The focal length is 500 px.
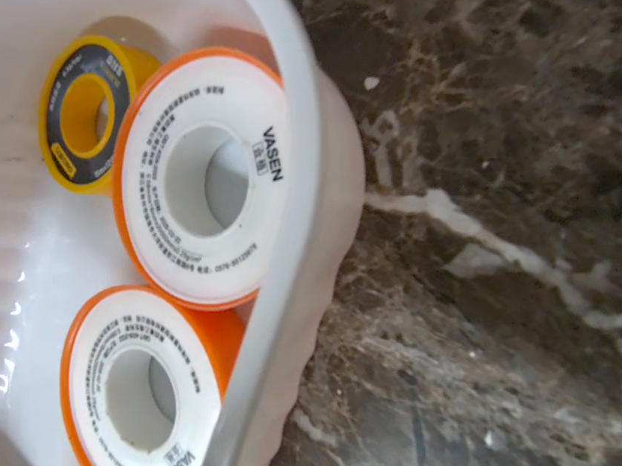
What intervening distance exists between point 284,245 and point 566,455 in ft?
0.31

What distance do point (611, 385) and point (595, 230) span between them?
1.35 inches

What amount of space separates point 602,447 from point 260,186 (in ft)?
0.33

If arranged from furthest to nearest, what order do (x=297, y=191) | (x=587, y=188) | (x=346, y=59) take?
(x=346, y=59)
(x=587, y=188)
(x=297, y=191)

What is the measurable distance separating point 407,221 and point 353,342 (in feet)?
0.12

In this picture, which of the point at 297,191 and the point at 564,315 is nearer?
the point at 297,191

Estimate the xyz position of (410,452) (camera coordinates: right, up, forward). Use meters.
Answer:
(0.027, -0.058, 0.150)

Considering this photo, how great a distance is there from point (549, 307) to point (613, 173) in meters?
0.03

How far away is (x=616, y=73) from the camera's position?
0.13m

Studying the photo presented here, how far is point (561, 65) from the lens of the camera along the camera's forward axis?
135mm

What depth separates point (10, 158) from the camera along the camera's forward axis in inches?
7.47

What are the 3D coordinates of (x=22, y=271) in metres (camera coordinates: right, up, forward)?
(-0.131, -0.016, 0.209)

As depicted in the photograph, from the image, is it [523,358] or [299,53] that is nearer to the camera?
[299,53]

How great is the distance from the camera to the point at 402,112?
5.91 inches

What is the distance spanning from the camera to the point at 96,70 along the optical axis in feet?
0.56

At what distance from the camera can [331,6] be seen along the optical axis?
158mm

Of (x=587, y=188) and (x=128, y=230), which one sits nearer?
(x=587, y=188)

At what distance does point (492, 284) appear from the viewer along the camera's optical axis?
14.2 centimetres

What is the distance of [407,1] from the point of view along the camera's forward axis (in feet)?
0.49

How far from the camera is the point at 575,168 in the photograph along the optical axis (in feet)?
0.44

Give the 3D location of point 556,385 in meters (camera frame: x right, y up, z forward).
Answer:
(0.059, -0.035, 0.137)

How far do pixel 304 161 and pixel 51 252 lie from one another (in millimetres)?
166

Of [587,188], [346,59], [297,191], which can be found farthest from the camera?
[346,59]
